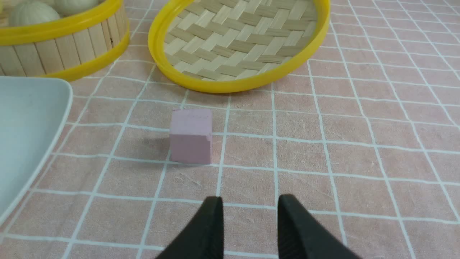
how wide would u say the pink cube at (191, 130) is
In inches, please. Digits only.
1.4
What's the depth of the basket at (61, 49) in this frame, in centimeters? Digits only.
34.8
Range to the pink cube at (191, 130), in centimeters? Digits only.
27.1
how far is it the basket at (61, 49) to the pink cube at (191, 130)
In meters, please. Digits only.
0.188
